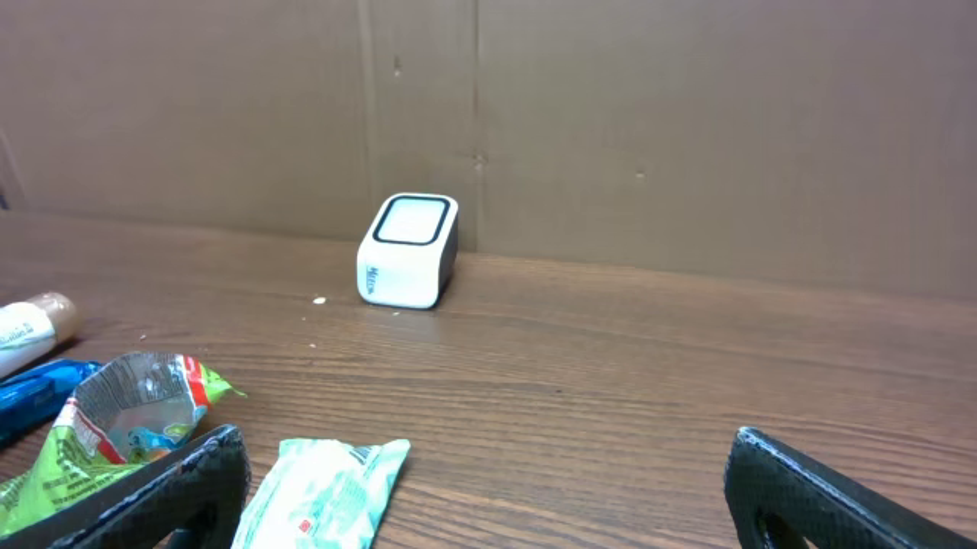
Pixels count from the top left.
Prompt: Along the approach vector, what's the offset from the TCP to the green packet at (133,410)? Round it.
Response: 17cm

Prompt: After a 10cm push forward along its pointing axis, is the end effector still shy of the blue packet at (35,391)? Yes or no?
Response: yes

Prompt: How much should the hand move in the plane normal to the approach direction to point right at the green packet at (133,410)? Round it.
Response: 22cm left, 14cm down

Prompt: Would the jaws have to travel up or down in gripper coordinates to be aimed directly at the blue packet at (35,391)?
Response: down

